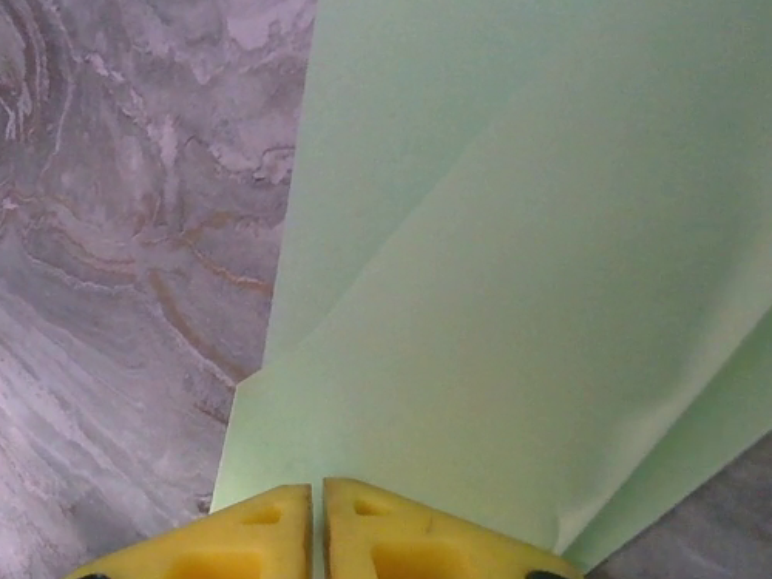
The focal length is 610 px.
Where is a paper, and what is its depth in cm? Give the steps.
Position in the image: (561, 304)
Edges: (458, 155), (734, 455)
Size in the image = √((734 − 458)² + (455 − 155)²) = 408 px
True size ≈ 4.2 cm
Depth = focal length × true size ÷ size in the image = 610 × 4.2 ÷ 408 = 6.3 cm
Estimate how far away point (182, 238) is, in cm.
11.9
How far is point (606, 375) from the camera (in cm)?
6.3
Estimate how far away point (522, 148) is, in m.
0.07
